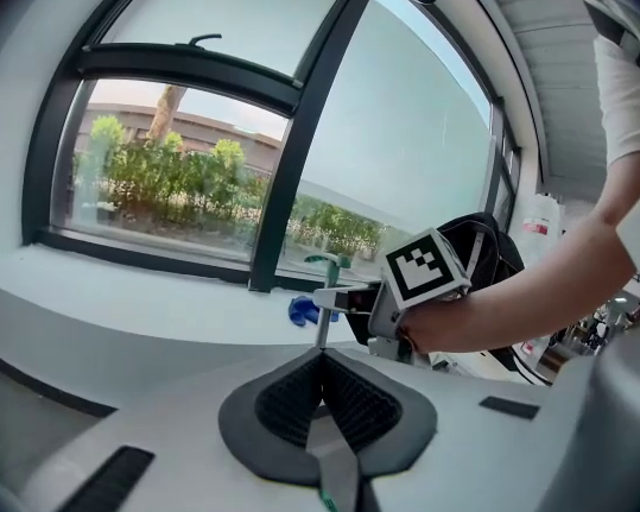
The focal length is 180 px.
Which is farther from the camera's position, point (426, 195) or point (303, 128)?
point (426, 195)

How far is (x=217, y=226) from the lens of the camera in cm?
57.6

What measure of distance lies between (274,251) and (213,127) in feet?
1.551

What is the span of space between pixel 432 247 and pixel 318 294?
155mm

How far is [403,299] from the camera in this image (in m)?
0.158

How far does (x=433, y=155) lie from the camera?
2.828ft

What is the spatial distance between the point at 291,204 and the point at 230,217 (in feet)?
0.757

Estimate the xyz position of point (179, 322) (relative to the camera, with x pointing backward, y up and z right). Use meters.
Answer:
(-0.310, -0.140, -0.297)

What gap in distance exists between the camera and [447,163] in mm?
926

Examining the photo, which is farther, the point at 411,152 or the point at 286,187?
the point at 411,152

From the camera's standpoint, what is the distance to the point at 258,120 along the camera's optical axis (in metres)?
0.517

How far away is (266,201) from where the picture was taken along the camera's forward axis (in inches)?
20.67

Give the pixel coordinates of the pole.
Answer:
(322,335)

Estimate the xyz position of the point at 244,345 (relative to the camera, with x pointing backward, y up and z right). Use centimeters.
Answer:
(-33.1, -18.4, -15.7)

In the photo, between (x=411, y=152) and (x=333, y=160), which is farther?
(x=411, y=152)

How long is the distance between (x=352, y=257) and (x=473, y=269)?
50.5cm

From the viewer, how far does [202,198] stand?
0.530 metres

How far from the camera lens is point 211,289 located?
18.81 inches
